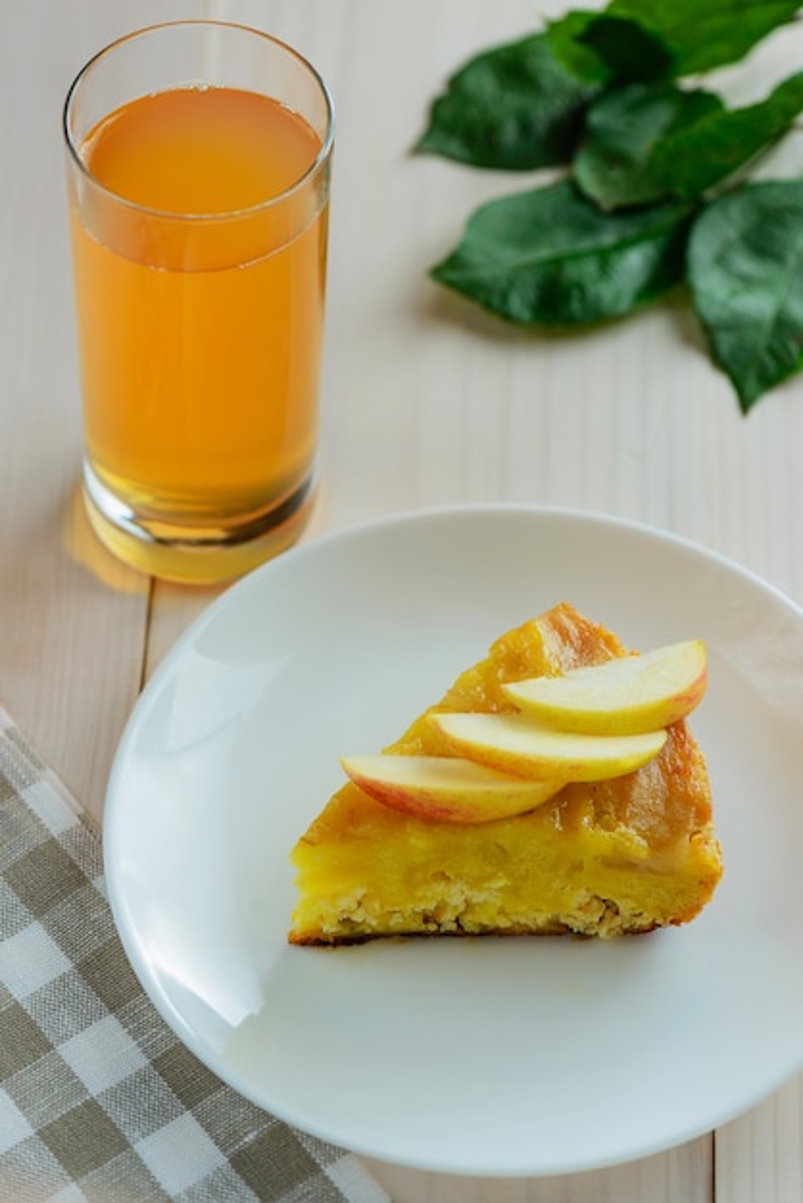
The glass rim at <223, 212> is how far from the camera? Answer in a sentence. Answer: I'd estimate 67.4 centimeters.
Does the camera see the green leaf at <565, 258> from a shorter distance than the slice of apple pie at <523, 804>? Answer yes or no. Answer: no
Distance between the glass of apple juice at <198, 291> and the apple slice with red skin at <544, 748> please
Tell me briefly. Answer: Roughly 13.7 centimeters.
